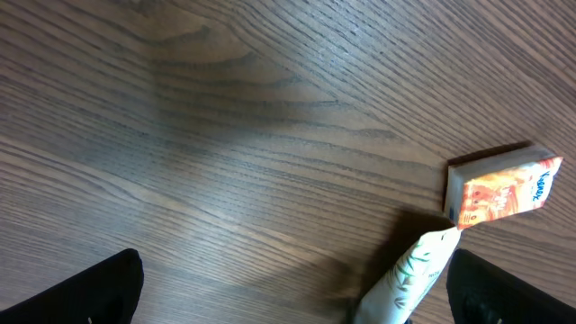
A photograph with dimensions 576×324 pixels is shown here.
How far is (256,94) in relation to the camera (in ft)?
0.636

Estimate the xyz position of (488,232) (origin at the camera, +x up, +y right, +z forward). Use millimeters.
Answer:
(-67, 192, 280)

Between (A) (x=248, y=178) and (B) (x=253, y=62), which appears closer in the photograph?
(B) (x=253, y=62)

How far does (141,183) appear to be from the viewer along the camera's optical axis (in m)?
0.214

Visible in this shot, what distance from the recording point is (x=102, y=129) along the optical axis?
192mm

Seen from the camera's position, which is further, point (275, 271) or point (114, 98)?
point (275, 271)

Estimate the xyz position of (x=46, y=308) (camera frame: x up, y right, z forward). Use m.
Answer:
(-0.030, -0.051, 0.061)

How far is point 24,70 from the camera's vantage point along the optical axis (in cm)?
17.1

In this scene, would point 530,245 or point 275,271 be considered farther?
point 530,245

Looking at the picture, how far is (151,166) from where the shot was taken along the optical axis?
20.8cm

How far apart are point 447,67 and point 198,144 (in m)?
0.181

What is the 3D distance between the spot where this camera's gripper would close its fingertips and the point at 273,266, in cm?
18.4

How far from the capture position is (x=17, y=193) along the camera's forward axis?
0.207 m

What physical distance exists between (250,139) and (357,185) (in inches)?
3.71

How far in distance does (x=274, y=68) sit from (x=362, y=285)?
22.9cm

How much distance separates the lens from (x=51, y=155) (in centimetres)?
19.6

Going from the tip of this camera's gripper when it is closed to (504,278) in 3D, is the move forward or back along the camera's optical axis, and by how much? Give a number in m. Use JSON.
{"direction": "back", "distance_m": 0.024}

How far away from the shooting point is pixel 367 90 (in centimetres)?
20.1

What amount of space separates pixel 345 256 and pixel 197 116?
0.182 metres

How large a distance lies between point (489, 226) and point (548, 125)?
10.3cm

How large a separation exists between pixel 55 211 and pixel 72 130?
2.80 inches

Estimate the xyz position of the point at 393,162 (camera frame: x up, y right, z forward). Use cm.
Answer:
(0.0, 8.2, 23.1)

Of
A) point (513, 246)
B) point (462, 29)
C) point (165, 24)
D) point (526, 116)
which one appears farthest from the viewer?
point (513, 246)

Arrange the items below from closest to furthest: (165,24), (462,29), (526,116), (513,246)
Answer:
(165,24)
(462,29)
(526,116)
(513,246)

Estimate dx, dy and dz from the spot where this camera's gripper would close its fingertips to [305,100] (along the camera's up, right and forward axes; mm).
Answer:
(76, 12, 104)

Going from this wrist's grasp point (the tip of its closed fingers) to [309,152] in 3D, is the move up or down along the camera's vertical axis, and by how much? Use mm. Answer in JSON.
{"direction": "up", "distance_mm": 41}

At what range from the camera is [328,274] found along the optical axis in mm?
282
